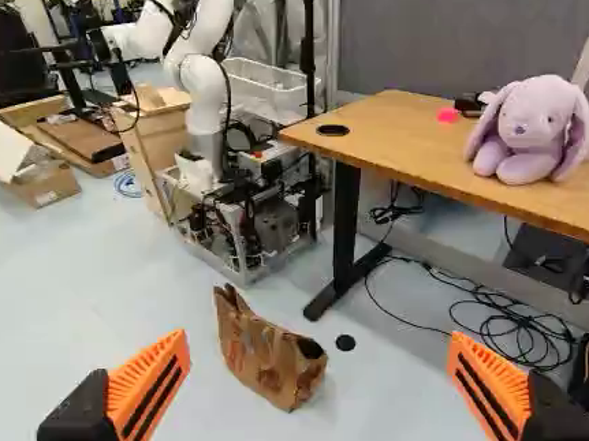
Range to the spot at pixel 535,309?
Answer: Maybe 119.5 cm.
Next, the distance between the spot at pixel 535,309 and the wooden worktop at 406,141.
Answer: roughly 95.1 cm
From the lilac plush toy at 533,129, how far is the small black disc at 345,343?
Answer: They're about 86.7 cm apart.
